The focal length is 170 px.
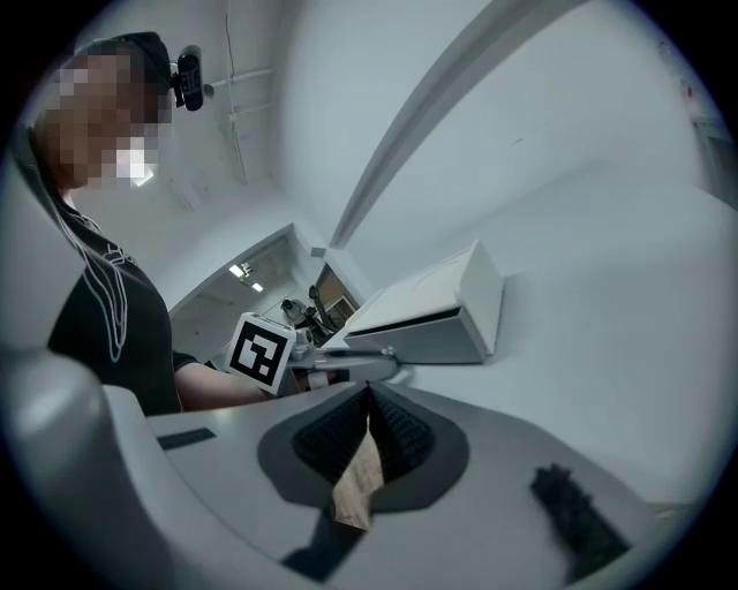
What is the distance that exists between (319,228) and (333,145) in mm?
1199

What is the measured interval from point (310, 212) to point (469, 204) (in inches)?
75.38

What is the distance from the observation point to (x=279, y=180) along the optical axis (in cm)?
213.5

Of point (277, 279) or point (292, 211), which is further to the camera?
point (277, 279)

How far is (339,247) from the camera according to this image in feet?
7.889

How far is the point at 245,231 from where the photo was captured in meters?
2.001

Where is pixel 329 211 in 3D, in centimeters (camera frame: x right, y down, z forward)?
(-44.1, -91.4, 176.2)

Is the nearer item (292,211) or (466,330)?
(466,330)

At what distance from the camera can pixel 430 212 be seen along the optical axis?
3.593 feet

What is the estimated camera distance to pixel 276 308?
541.5cm

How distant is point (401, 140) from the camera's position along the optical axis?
2.870 ft

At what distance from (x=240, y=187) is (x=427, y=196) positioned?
270.8cm

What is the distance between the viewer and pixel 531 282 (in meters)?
0.188

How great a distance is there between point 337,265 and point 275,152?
5.854ft

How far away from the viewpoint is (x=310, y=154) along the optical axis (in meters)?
1.343

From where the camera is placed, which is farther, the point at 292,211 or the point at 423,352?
the point at 292,211

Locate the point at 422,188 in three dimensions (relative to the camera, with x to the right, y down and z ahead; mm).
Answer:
(348, -707, 1020)

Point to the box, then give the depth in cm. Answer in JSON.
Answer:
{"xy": [426, 295], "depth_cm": 21.5}
